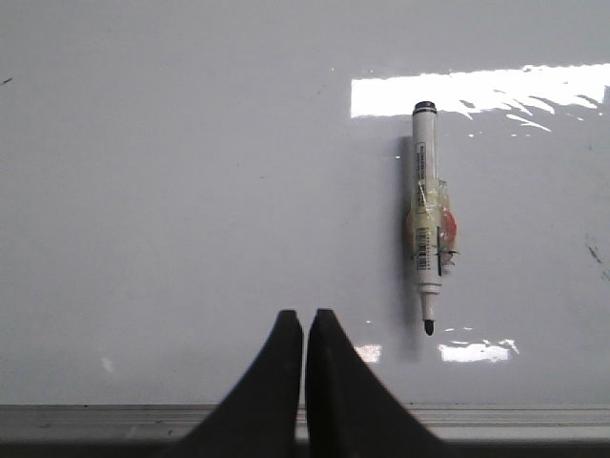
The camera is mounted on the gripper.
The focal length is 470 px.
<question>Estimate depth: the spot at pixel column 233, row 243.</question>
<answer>0.285m.</answer>
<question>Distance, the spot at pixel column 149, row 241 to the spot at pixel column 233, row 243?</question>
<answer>Best guess: 0.051m.</answer>
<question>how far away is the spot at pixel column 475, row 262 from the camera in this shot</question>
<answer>Estimated at 0.283m.</answer>
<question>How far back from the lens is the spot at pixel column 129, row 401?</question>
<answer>0.261m or so.</answer>
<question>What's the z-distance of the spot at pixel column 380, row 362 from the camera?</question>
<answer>Depth: 0.268m.</answer>
